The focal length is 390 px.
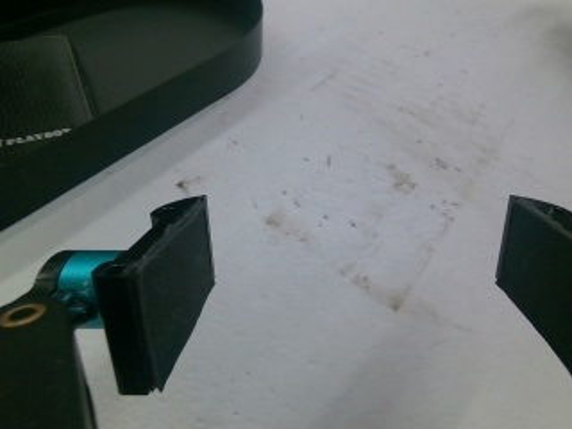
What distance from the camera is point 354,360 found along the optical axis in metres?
0.15

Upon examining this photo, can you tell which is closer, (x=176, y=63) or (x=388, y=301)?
(x=388, y=301)

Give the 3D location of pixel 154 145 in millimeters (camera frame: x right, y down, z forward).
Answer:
(-71, -38, 219)

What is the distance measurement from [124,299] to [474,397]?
138 millimetres

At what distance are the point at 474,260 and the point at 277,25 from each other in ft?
0.77

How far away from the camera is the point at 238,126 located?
233mm

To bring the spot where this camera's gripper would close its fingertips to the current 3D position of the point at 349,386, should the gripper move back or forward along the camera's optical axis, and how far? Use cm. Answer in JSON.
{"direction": "forward", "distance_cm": 3.4}

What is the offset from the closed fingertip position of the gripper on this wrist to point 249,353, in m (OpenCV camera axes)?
(-0.034, 0.047, 0.041)

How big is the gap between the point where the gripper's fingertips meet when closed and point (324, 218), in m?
0.08

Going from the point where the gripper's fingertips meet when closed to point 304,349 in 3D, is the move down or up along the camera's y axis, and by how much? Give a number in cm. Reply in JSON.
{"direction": "down", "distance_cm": 4.6}

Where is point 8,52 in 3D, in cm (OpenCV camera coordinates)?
(-15.9, -9.3, 23.8)

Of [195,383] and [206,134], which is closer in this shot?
[195,383]

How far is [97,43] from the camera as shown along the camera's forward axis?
0.893 ft

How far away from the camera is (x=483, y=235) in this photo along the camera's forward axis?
19.4 centimetres

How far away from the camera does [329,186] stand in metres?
0.21

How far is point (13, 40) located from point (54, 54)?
5.4 centimetres

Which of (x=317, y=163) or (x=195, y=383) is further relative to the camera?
(x=317, y=163)

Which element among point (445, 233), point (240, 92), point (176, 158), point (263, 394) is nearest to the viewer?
point (263, 394)

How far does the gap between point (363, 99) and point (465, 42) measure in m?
0.14

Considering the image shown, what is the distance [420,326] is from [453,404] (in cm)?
3.2

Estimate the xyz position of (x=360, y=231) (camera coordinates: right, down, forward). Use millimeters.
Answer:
(37, 8, 191)

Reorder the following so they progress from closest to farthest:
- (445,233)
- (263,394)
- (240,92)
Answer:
(263,394), (445,233), (240,92)

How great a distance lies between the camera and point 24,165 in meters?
0.17

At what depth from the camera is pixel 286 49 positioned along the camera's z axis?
0.948ft

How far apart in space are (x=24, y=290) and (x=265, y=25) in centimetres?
24.5

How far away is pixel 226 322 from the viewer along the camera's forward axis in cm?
16.0

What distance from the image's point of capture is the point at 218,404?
14.2cm
